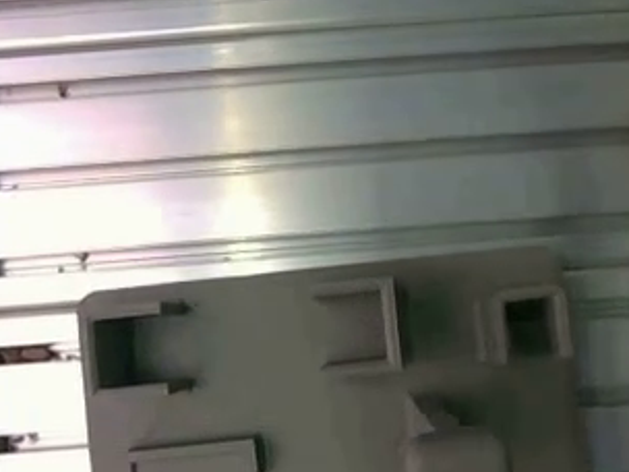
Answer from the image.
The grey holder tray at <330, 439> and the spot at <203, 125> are 15.3 centimeters apart.
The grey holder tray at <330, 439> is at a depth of 35.7 centimeters.
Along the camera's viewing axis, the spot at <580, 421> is 35.3 centimeters out.
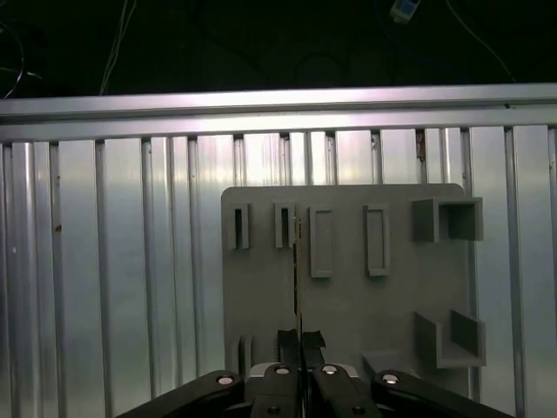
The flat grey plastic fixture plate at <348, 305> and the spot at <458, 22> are 123.9 centimeters apart.
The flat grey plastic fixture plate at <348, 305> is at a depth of 28.9 centimeters.
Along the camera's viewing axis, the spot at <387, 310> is 29.0 centimeters out.
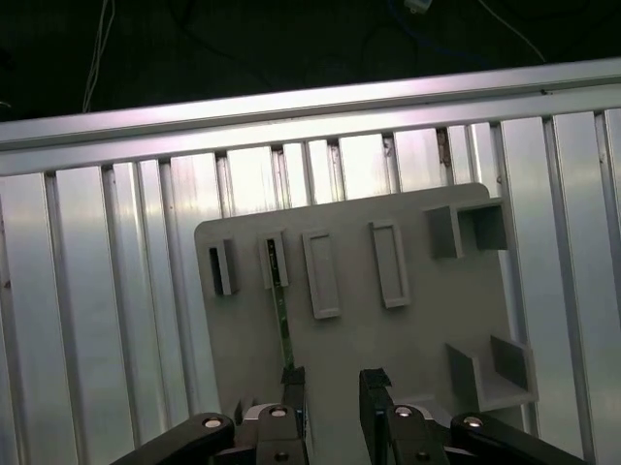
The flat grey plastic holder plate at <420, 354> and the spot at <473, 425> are 16.8 centimeters apart.
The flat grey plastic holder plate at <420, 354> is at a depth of 26.5 centimeters.
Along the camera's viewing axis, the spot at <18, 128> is 26.3 centimeters out.
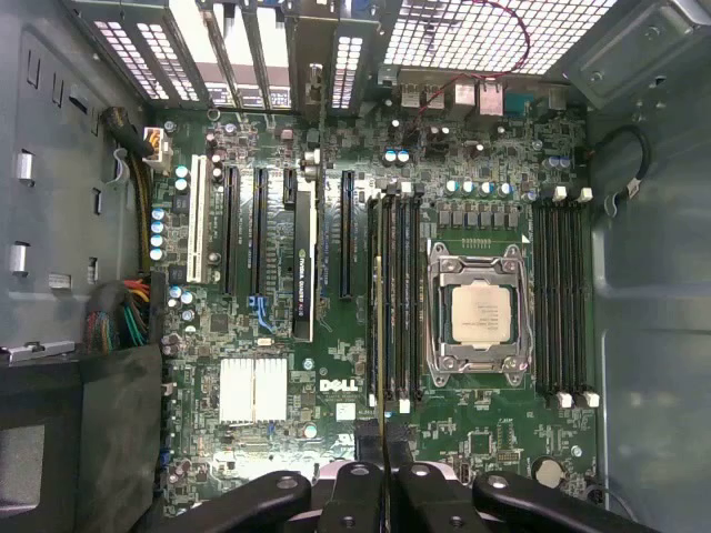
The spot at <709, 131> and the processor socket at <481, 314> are 16.7 centimeters apart.
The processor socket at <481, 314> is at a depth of 31.2 centimeters.
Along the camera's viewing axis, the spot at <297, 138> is 31.7 centimeters out.
